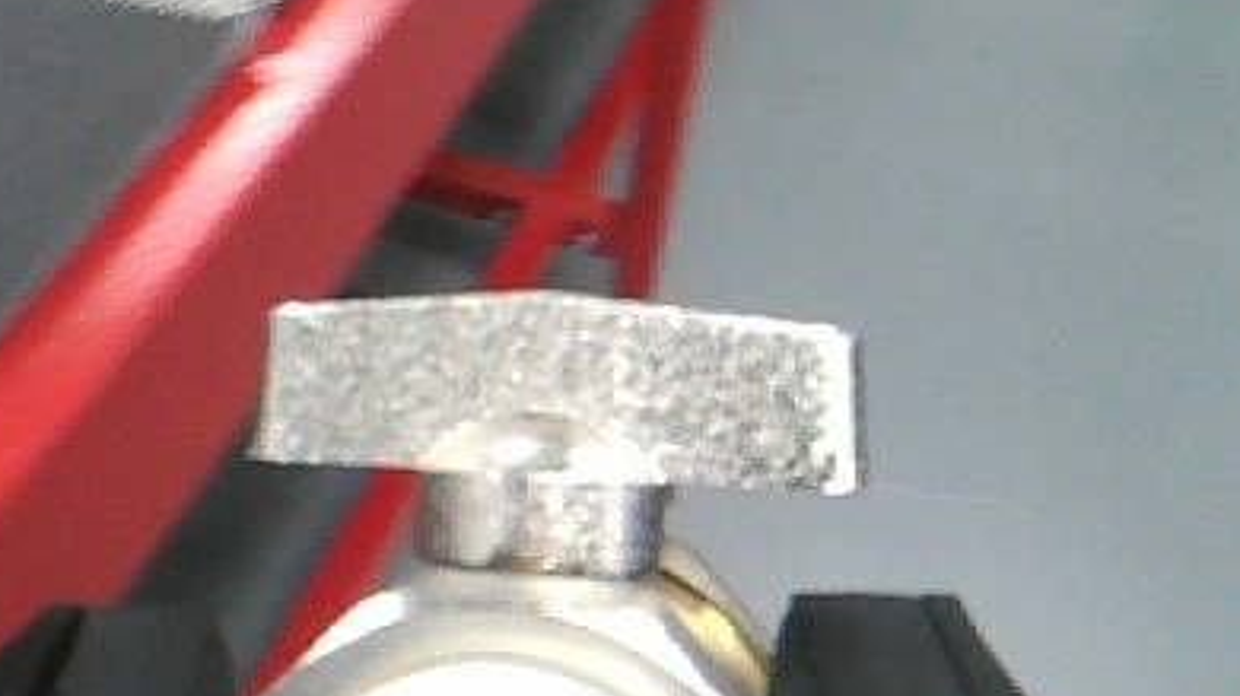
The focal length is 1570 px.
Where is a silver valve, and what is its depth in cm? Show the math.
Location: (551, 414)
Endpoints: (261, 411), (861, 456)
Span in the image = √((861 − 261)² + (456 − 411)²) = 602 px
Real span ≈ 4.9 cm
Distance from the camera = focal length × real span ÷ span in the image = 1570 × 4.9 ÷ 602 = 12.8 cm
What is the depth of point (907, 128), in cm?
207.3
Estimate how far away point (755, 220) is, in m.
1.958
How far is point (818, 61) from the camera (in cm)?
217.7
